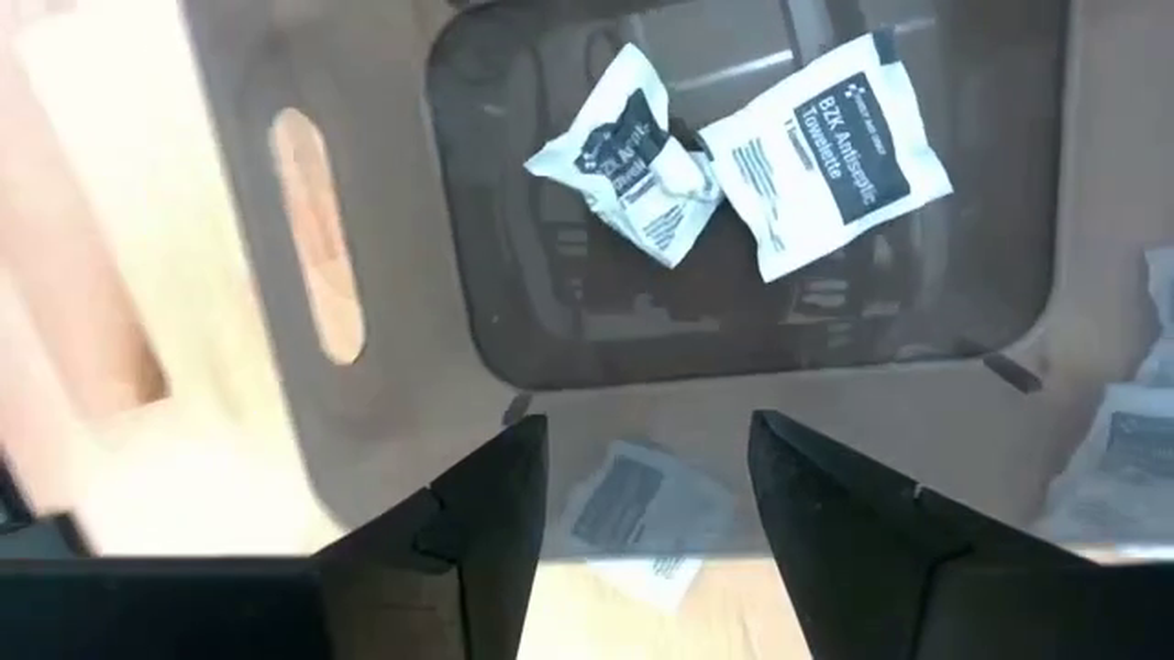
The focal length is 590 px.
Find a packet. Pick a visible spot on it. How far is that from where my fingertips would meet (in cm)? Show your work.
Where the fingertips would meet: at (648, 434), depth ≈ 10.9 cm
Packet: at (830, 167), depth ≈ 16.0 cm
Ahead = object depth - fingertip depth = 16.0 - 10.9 = 5.1 cm
Right of the fingertips ≈ 5.4 cm
Down from the fingertips ≈ -6.4 cm
Straight-line distance = √(ahead² + right² + down²) = √(5.1² + 5.4² + (-6.4)²) = 9.8 cm
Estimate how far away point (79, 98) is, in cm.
20.0
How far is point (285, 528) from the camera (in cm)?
23.1
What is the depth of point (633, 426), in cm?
19.9
